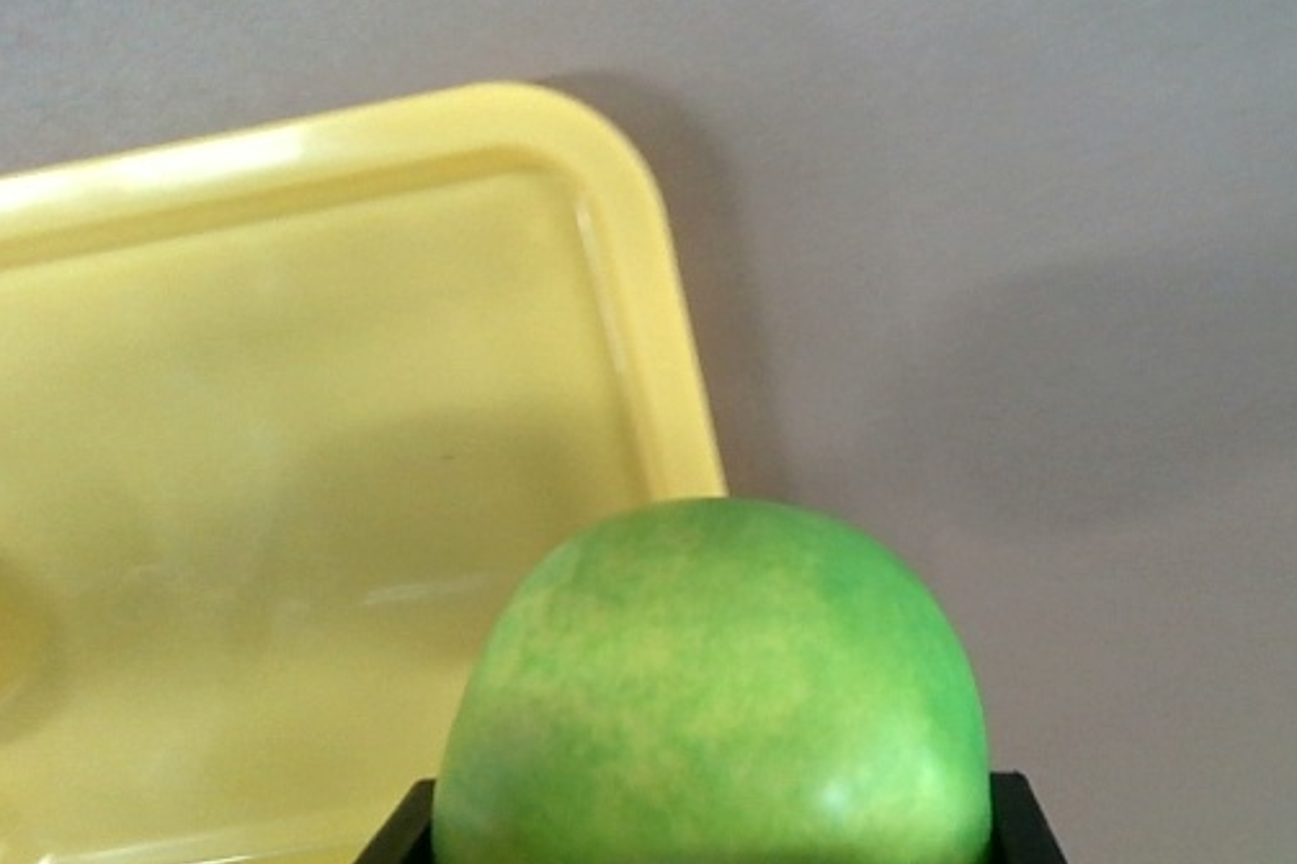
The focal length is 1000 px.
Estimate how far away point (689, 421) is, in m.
0.259
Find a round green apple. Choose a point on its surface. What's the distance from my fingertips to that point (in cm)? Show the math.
Where the fingertips would meet: pixel (721, 805), depth ≈ 16.4 cm
Round green apple: pixel (710, 777), depth ≈ 11.6 cm
Forward = object depth - fingertip depth = 11.6 - 16.4 = -4.8 cm
Right of the fingertips ≈ 0.2 cm
Down from the fingertips ≈ -2.1 cm
Straight-line distance = √(forward² + right² + down²) = √((-4.8)² + 0.2² + (-2.1)²) = 5.2 cm
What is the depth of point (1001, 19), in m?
0.251
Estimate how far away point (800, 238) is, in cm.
27.2
